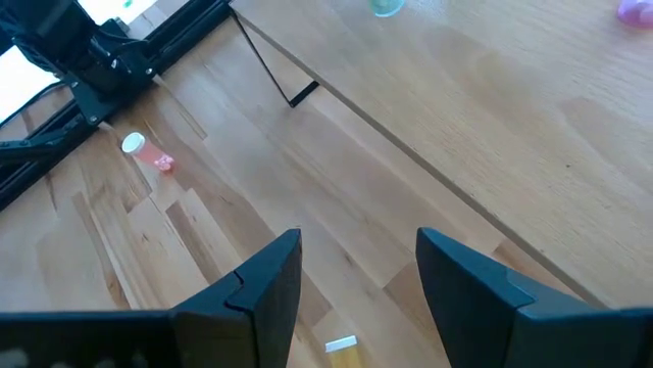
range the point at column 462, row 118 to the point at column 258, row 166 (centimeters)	26
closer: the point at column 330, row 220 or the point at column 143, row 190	point at column 330, row 220
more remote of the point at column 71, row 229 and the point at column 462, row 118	point at column 71, row 229
